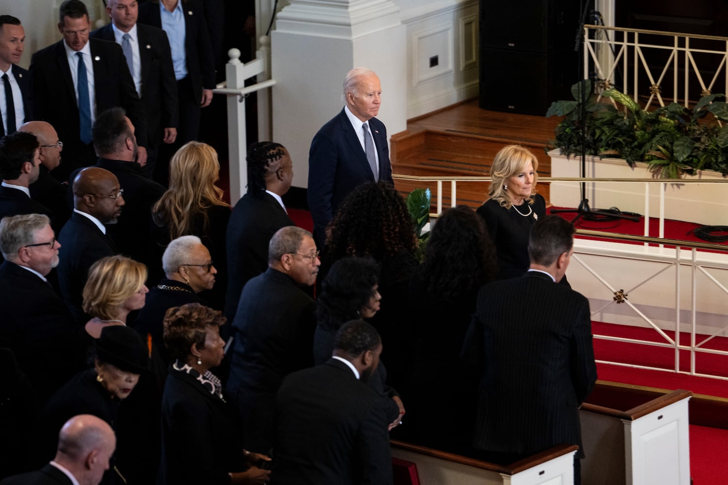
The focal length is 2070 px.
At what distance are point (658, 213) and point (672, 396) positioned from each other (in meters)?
7.58

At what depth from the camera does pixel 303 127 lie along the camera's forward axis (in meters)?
15.5

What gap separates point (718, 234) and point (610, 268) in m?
1.71

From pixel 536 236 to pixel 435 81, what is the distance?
1098 centimetres

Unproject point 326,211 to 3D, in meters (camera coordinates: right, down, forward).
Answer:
(-0.17, -0.14, 9.59)

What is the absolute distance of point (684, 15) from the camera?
18.0 metres

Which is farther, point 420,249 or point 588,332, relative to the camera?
point 420,249

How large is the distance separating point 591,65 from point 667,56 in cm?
116

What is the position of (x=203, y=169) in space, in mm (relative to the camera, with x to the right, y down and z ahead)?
(-660, -303, 8523)

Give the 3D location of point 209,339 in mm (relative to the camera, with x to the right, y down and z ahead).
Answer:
(-455, 286, 6113)

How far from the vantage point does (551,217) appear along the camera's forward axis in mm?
6570

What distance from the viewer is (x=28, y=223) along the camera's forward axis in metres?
7.13

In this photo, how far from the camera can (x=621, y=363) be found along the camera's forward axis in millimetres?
11562

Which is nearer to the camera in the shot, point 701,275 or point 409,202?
point 409,202

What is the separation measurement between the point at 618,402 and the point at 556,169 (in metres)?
7.08

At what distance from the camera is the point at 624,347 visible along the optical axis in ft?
39.7

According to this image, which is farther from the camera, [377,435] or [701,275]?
[701,275]

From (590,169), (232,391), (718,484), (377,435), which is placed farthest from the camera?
(590,169)

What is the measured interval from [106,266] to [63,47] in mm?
5253

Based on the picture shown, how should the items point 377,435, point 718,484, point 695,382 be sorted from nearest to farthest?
point 377,435 → point 718,484 → point 695,382

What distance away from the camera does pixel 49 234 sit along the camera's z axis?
7.21m

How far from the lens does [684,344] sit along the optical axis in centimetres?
1217

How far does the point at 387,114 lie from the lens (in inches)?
615
